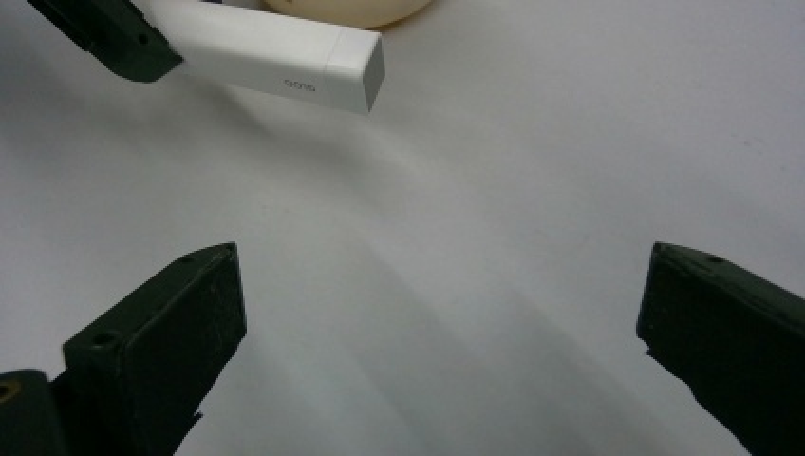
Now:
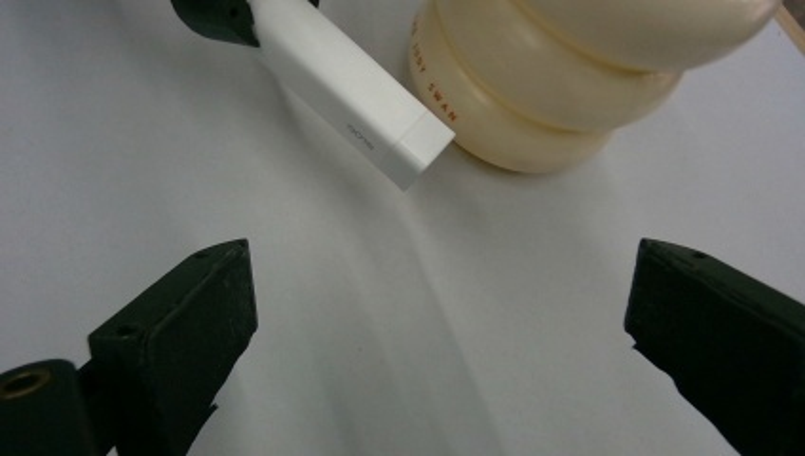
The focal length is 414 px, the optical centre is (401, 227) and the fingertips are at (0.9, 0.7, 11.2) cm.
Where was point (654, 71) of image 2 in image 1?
out of view
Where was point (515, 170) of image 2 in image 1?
[402, 18]
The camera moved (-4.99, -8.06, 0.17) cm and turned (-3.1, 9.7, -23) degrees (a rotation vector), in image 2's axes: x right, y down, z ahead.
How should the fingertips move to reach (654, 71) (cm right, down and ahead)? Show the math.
In image 1: out of view, so can't triangulate
Depth by eye ≈ 13.0 cm
Right of the camera = (x - centre x) * depth / focal length = (654 - 401) * 13.0 / 414 = 7.9 cm
Down from the camera = (y - centre y) * depth / focal length = (71 - 227) * 13.0 / 414 = -4.9 cm
Offset = (right, down, depth) - fingertips = (7.9, -4.9, 13.0) - (0.9, 0.7, 11.2) = (7.0, -5.6, 1.8) cm
Between the fingers? no
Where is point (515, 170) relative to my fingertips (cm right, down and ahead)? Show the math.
In image 1: (402, 18)
Lens distortion: small
Without the rotation = (402, 18) rotated by (3.1, -9.7, 23) degrees = (421, -6)
Disparity in y = -6 - 170 = -176 px
Pixels from centre = -6 - 227 = -233 px
Depth = (focal length * move down - pixels from centre * move ahead) / disparity = (414 * (-8.06) - (-233) * 0.17) / (-176) = (-3336.84 - (-39.61)) / (-176) = -3297.23 / (-176) = 18.7 cm
Right of the camera = (x - centre x) * depth / focal length = (515 - 401) * 18.7 / 414 = 5.1 cm
Down from the camera = (y - centre y) * depth / focal length = (170 - 227) * 18.7 / 414 = -2.6 cm
Offset = (right, down, depth) - fingertips = (5.1, -2.6, 18.7) - (0.9, 0.7, 11.2) = (4.2, -3.3, 7.5) cm
Between the fingers? no
